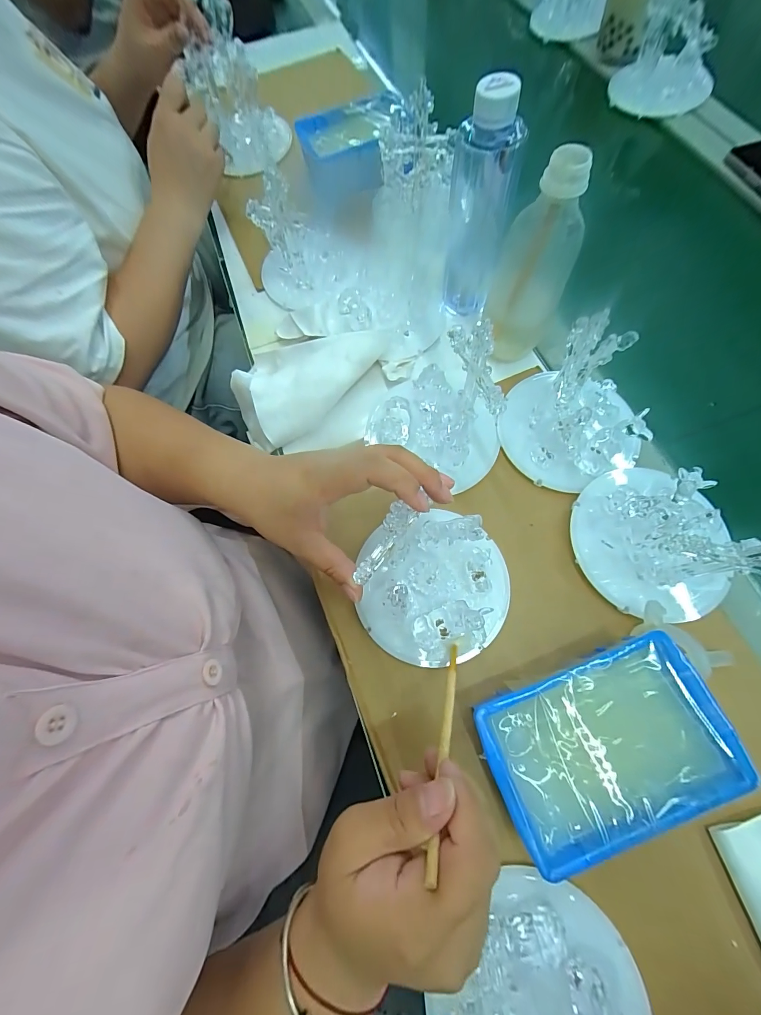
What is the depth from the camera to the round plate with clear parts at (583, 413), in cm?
34.0
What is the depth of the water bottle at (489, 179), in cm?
33.9
